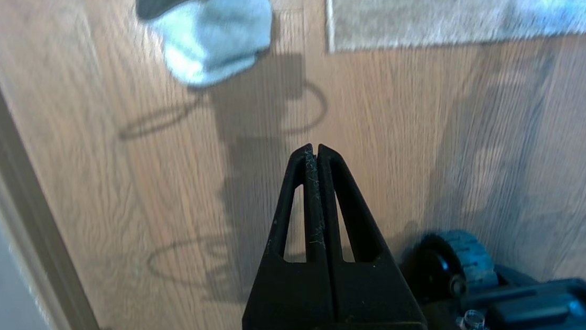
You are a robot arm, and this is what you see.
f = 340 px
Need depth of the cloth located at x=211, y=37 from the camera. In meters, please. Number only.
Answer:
0.377
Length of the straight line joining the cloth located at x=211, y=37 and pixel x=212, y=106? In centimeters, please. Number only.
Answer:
10.4
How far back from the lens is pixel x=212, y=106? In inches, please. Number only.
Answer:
18.1
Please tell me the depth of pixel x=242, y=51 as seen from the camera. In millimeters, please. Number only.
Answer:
391
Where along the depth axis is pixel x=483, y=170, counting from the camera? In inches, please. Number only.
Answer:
22.9
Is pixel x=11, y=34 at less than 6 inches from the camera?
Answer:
No
